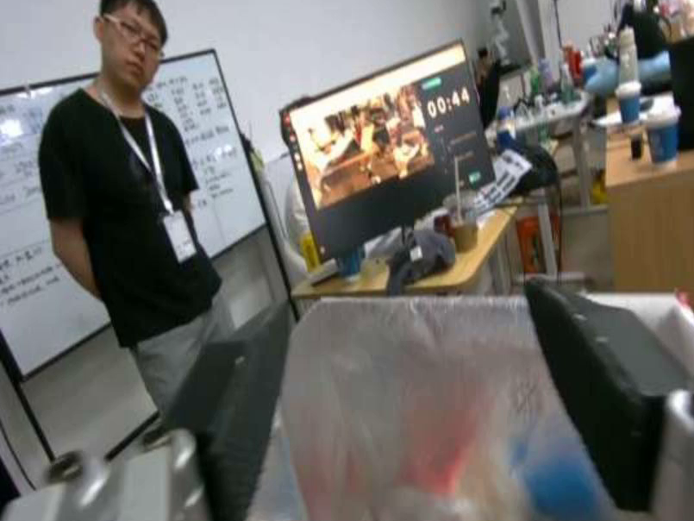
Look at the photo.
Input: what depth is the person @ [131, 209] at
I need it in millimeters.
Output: 1318 millimeters
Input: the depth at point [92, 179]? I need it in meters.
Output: 1.260 meters
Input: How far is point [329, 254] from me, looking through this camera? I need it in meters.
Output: 1.288 meters
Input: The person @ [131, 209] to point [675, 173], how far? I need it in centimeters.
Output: 156.2 centimeters
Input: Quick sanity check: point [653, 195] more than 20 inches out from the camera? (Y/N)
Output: Y
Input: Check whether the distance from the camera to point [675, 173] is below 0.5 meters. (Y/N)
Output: N
